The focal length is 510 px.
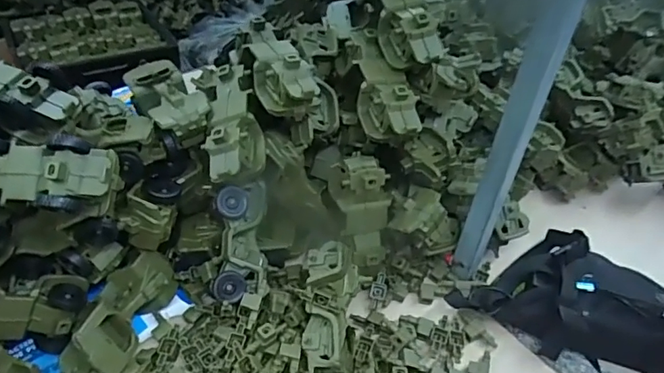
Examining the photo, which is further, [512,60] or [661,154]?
[512,60]

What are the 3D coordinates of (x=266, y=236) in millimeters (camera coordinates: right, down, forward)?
(-99, 76, 751)

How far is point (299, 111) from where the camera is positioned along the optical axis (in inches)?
26.64

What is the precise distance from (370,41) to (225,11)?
137.4 cm

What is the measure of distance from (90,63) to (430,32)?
99.6 centimetres

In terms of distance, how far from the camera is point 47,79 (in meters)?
0.588

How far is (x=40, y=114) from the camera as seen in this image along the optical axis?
0.565 m

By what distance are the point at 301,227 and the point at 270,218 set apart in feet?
0.165

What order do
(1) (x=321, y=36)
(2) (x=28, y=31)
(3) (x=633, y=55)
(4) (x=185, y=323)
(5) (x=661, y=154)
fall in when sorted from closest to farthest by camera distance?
(4) (x=185, y=323) → (1) (x=321, y=36) → (5) (x=661, y=154) → (3) (x=633, y=55) → (2) (x=28, y=31)

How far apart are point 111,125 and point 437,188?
0.451 metres

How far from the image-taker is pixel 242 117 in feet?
2.184

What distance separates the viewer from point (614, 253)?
88.4 cm

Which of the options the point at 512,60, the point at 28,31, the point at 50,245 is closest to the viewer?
the point at 50,245

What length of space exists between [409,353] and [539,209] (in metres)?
0.423

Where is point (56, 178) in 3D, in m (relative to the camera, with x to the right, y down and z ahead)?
(-0.292, -0.009, 0.514)

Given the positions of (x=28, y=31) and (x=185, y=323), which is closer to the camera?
(x=185, y=323)

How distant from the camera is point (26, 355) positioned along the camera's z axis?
2.004 feet

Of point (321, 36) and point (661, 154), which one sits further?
point (661, 154)

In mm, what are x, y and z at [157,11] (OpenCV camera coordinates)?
(-602, -601, 1729)

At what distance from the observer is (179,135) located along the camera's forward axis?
66.9cm

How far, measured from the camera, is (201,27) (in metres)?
1.850

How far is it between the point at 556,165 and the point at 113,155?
726mm

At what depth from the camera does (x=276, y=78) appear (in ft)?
2.178
